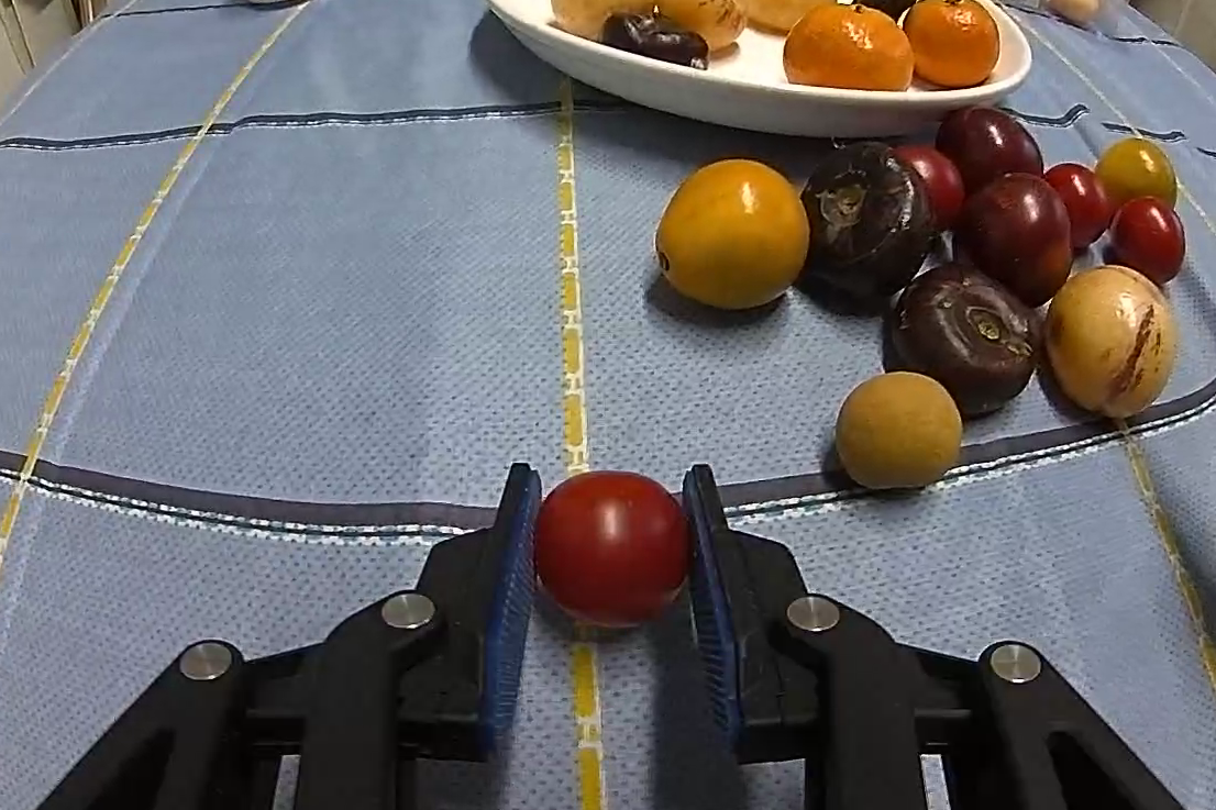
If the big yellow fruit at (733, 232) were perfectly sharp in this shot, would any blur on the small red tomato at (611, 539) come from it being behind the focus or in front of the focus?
in front of the focus
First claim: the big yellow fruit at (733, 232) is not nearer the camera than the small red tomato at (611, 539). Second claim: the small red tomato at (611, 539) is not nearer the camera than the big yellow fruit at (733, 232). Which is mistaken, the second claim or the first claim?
the second claim
